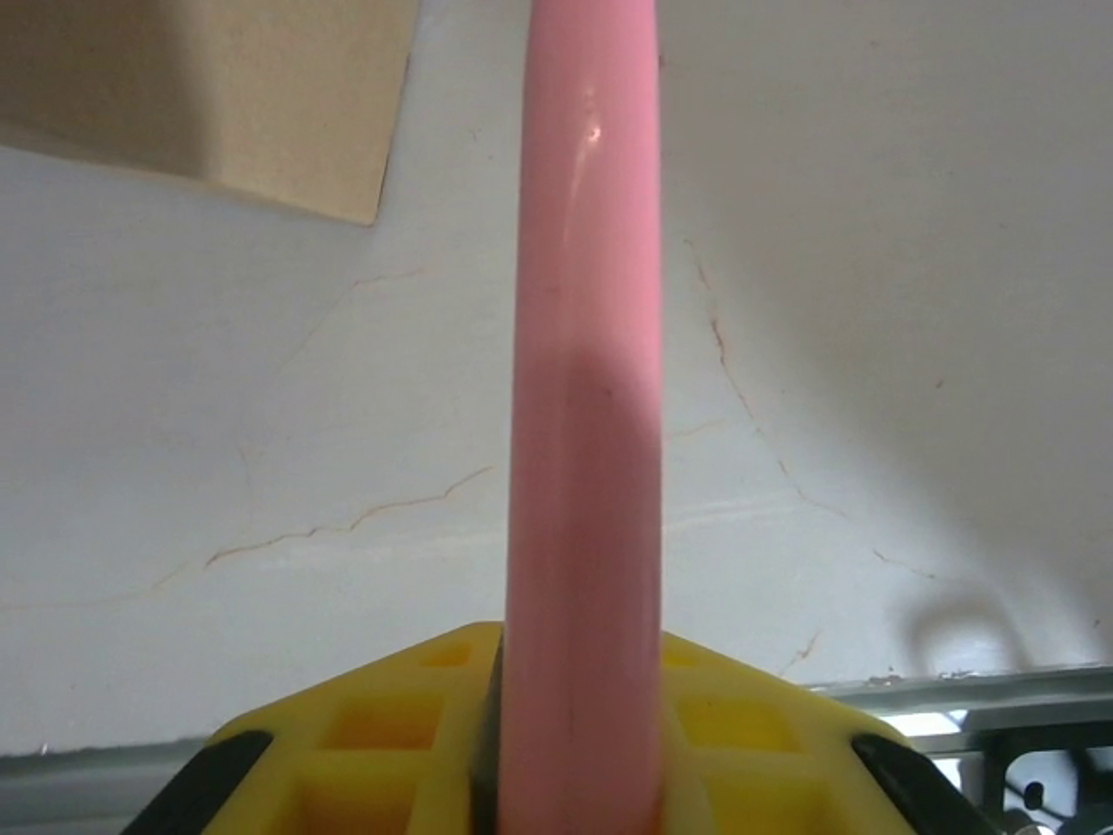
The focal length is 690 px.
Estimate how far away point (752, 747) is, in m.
0.074
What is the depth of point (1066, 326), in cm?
19.3
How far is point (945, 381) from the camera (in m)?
0.197
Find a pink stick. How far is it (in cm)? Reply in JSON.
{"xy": [581, 674], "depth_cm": 5.7}
